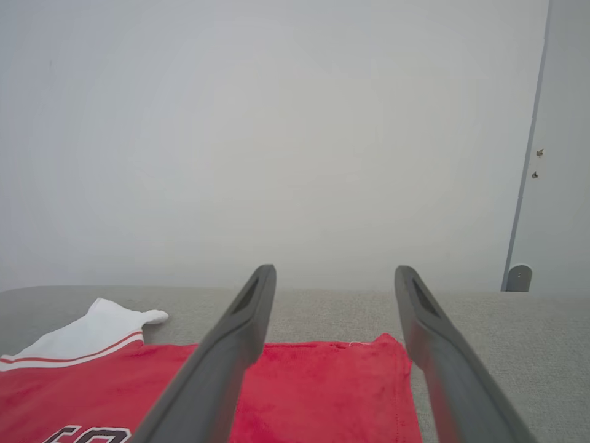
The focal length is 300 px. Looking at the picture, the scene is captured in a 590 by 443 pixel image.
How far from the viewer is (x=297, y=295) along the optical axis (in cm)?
38.9

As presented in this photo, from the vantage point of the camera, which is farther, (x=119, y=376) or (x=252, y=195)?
(x=252, y=195)

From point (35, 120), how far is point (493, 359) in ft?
2.674

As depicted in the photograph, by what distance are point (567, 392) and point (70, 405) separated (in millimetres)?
423

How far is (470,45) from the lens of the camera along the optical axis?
385 millimetres

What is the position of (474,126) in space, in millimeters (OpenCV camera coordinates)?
(272, -145, 427)

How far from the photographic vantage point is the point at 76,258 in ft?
2.295

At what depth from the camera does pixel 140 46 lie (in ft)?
1.618

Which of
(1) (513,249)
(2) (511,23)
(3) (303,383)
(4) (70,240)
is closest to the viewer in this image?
(3) (303,383)

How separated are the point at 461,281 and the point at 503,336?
0.966 ft

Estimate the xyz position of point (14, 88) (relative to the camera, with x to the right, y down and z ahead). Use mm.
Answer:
(-514, -243, 584)

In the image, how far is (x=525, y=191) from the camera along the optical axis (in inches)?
17.61

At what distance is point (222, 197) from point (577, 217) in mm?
625

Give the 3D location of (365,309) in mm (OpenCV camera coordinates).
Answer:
(82, 101, 340)

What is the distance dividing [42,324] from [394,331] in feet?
1.478

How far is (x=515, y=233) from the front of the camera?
47.9 centimetres

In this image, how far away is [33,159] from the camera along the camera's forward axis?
63.0cm

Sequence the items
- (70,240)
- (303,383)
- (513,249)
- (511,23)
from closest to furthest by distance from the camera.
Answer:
(303,383) → (511,23) → (513,249) → (70,240)

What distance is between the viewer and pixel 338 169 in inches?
20.27

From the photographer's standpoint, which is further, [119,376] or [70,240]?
[70,240]

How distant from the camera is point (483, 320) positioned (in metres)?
0.295

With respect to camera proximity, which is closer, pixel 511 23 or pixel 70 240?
pixel 511 23
